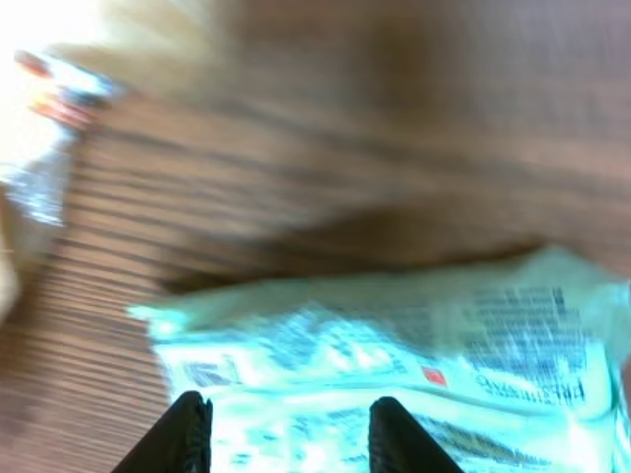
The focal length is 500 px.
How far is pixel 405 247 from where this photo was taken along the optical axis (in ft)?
0.424

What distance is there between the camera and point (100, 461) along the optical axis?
7.12 inches

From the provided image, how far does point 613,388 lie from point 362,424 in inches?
2.24

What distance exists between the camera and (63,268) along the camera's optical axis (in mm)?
151

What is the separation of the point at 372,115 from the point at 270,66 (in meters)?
0.027

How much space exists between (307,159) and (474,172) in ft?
0.133

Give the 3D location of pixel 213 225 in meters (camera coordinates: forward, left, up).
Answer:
(0.136, 0.028, 0.003)

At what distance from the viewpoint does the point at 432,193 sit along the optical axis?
12.3 cm

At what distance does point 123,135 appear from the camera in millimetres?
131

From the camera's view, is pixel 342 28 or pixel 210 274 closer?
pixel 342 28

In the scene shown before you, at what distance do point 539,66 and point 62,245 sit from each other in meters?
0.137

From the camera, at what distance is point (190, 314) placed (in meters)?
0.129

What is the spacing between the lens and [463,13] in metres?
0.107

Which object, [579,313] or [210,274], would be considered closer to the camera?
[579,313]

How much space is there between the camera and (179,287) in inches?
5.75

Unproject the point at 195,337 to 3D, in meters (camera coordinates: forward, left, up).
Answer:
(0.123, 0.030, -0.025)

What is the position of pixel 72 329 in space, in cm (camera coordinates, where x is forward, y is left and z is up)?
(15.9, 7.9, -3.0)

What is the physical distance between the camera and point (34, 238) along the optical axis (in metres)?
0.128

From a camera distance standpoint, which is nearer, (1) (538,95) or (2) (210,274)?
(1) (538,95)

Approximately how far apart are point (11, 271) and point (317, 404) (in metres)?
0.085

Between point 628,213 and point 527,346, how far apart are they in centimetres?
4.2
